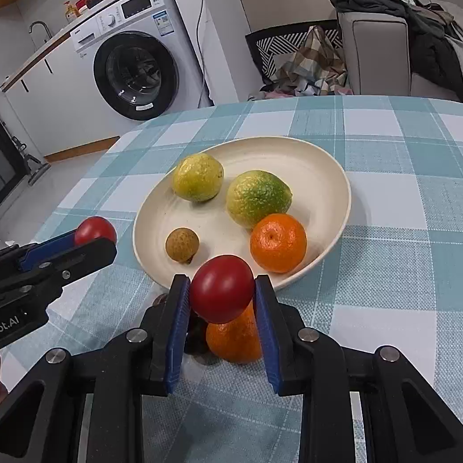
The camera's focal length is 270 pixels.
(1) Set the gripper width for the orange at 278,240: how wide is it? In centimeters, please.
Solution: 3.9 centimeters.
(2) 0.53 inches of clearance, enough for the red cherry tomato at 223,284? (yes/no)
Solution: No.
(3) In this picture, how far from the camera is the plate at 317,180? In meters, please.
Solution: 0.244 meters.
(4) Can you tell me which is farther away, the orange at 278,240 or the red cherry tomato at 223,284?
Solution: The orange.
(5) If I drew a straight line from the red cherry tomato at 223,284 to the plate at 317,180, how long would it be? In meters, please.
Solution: 0.173 meters.
